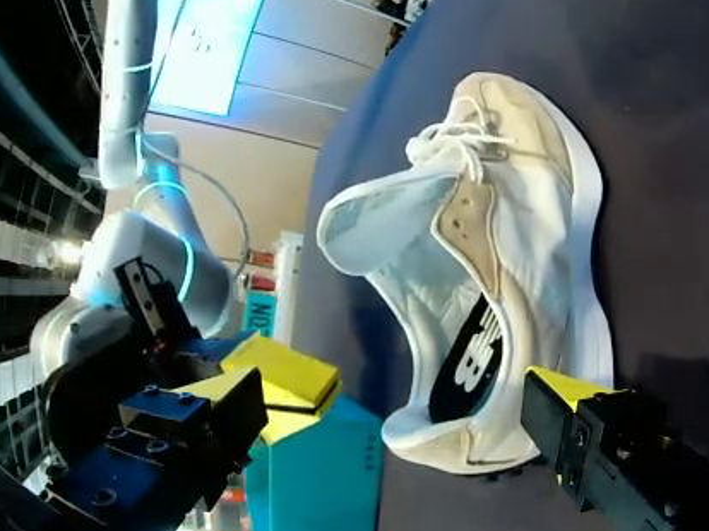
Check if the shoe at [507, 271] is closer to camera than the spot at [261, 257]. yep
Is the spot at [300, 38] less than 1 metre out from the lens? nope
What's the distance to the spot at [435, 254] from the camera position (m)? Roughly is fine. 0.2 metres
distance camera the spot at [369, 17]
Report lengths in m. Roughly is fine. 2.5 metres
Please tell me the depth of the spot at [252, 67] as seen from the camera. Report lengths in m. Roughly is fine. 2.2 metres
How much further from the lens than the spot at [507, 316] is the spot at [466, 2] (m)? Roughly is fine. 0.2 metres
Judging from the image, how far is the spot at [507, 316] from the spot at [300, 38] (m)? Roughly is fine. 2.8 metres
